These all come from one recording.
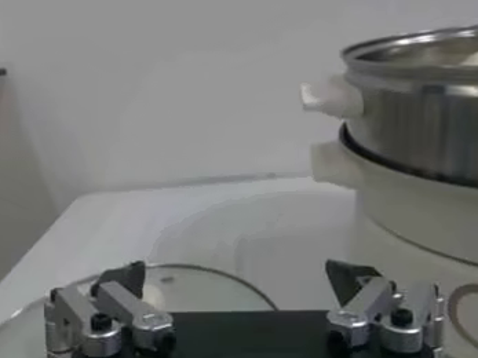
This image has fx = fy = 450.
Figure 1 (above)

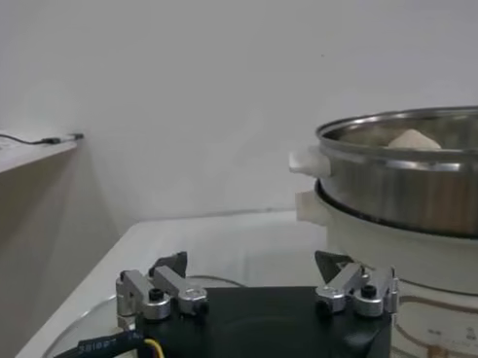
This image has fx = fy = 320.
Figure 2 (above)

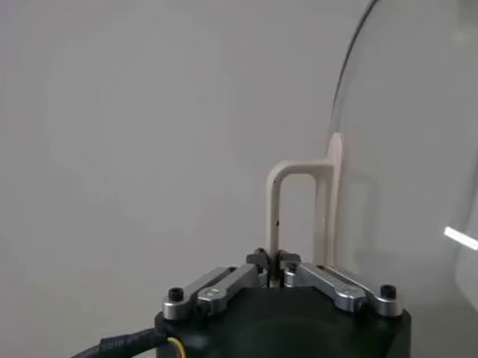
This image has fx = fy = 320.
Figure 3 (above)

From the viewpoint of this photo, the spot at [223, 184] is six hundred sixteen millimetres away.
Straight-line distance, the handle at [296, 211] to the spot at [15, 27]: six hundred nine millimetres.
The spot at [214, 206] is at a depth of six hundred thirty-two millimetres.
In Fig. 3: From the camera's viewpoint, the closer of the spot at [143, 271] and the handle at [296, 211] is the handle at [296, 211].
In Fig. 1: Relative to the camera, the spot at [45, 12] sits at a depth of six hundred sixty-one millimetres.
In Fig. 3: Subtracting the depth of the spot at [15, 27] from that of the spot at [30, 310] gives one hundred ninety-five millimetres.
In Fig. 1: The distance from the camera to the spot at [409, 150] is three hundred eight millimetres.
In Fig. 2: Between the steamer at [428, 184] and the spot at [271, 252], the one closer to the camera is the steamer at [428, 184].
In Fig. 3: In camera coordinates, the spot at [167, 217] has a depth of six hundred fifty-eight millimetres.
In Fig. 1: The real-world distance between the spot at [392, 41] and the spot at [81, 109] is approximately four hundred seventy-nine millimetres.
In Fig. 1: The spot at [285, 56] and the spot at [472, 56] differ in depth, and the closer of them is the spot at [472, 56].
